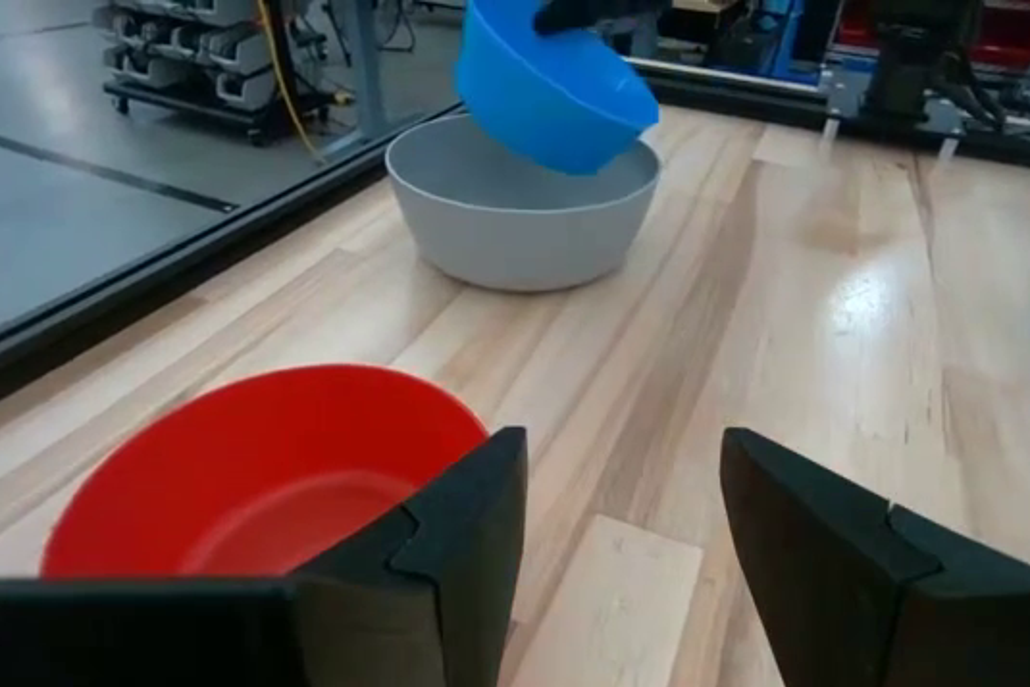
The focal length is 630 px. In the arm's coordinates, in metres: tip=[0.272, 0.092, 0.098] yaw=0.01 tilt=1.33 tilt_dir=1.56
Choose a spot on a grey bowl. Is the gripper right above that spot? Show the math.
Grey bowl: at (518, 214)
Going straight down, the gripper lands: below the image
Gap right in the image ≈ -0.035 m
Gap up in the image ≈ 0.228 m
Image right, in the arm's axes = (cos(yaw), sin(yaw)) = (cos(0.01), sin(0.01)) = (1.000, 0.010)
Image up, in the arm's axes = (-sin(yaw), cos(yaw)) = (-0.010, 1.000)
Move = gap right * image right + gap up * image up = -0.035 * (1.000, 0.010) + 0.228 * (-0.010, 1.000) = (-0.037, 0.228) m
Target = tip + move = (0.272, 0.092) + (-0.037, 0.228) = (0.235, 0.320) m
Distance to move = sqrt((-0.037)^2 + 0.228^2) = 0.231 m
Lined up (within 0.02 m)? 0.231 >= 0.02, so no
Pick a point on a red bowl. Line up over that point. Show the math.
Red bowl: at (260, 483)
Going straight down, the gripper lands: below the image
Gap right in the image ≈ -0.115 m
Gap up in the image ≈ 0.078 m
Image right, in the arm's axes = (cos(yaw), sin(yaw)) = (cos(0.01), sin(0.01)) = (1.000, 0.010)
Image up, in the arm's axes = (-sin(yaw), cos(yaw)) = (-0.010, 1.000)
Move = gap right * image right + gap up * image up = -0.115 * (1.000, 0.010) + 0.078 * (-0.010, 1.000) = (-0.116, 0.077) m
Target = tip + move = (0.272, 0.092) + (-0.116, 0.077) = (0.156, 0.169) m
Distance to move = sqrt((-0.116)^2 + 0.077^2) = 0.139 m
Lined up before moving (within 0.02 m)? 0.139 >= 0.02, so no
